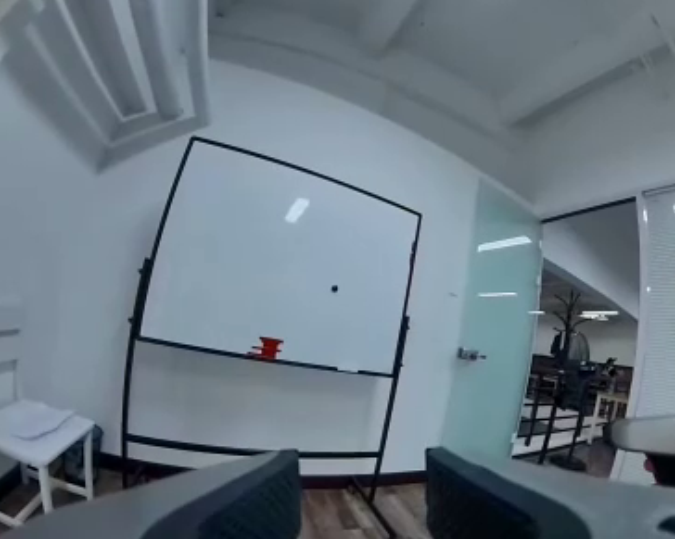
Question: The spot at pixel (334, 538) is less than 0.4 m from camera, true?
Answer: no

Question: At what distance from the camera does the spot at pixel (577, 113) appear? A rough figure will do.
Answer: roughly 2.1 m

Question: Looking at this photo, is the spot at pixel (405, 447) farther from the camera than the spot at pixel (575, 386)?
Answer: no

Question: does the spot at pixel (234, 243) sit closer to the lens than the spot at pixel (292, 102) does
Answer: yes

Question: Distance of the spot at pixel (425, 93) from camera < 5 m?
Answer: yes

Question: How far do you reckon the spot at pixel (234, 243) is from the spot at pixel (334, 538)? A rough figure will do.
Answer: roughly 1.5 m

